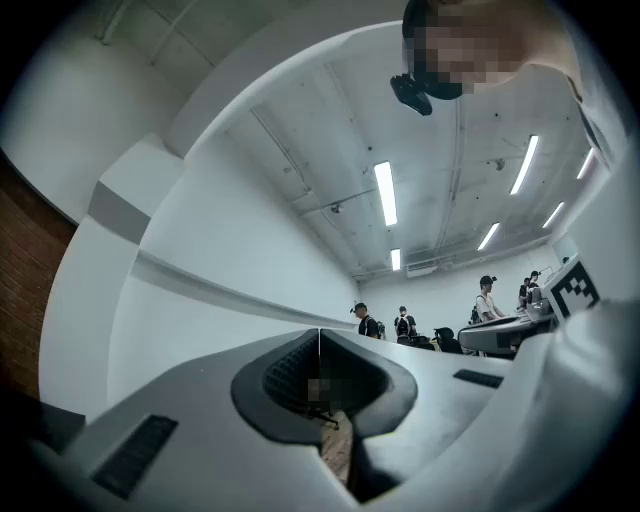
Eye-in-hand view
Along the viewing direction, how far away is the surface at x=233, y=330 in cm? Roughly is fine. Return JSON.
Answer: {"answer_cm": 122}
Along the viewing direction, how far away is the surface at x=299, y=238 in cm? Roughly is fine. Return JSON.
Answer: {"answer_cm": 246}
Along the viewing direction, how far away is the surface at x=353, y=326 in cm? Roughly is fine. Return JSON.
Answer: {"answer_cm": 440}
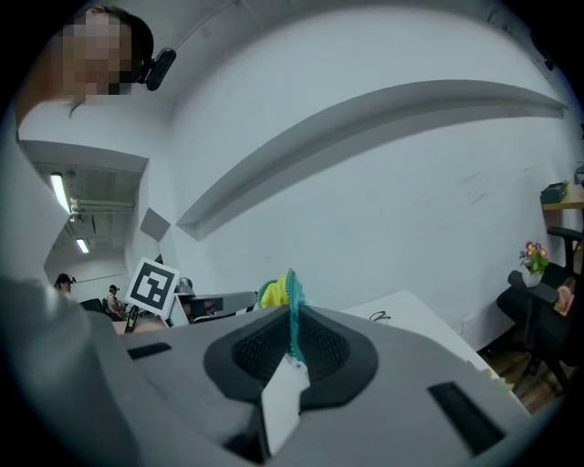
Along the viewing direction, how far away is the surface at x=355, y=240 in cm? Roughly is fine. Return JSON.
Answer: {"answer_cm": 54}
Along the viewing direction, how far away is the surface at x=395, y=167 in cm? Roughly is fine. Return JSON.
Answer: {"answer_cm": 46}
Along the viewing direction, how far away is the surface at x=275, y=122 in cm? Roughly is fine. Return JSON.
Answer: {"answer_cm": 47}
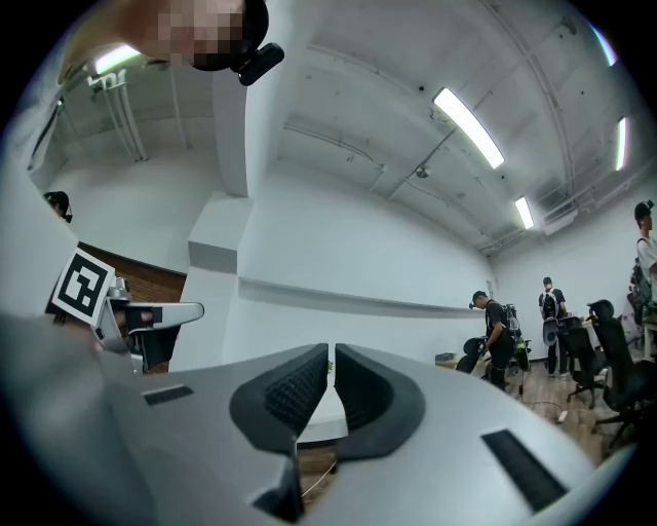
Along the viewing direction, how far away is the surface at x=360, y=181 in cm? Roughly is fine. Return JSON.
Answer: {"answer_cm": 203}
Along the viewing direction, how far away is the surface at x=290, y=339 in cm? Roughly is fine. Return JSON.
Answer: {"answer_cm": 124}
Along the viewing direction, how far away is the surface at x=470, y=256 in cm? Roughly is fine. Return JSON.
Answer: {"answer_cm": 283}
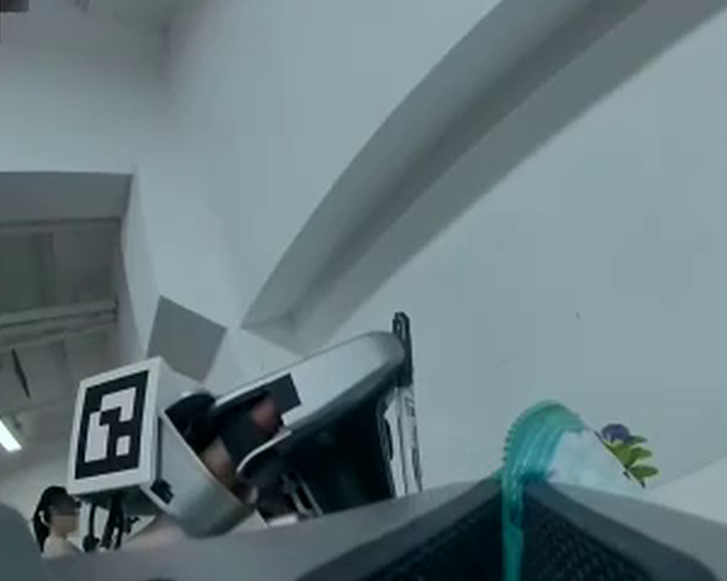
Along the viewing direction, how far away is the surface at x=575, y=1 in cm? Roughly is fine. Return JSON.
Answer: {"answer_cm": 44}
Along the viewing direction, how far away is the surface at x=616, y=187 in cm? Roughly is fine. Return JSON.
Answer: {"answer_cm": 46}
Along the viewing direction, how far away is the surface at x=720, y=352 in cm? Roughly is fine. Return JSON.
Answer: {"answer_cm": 36}
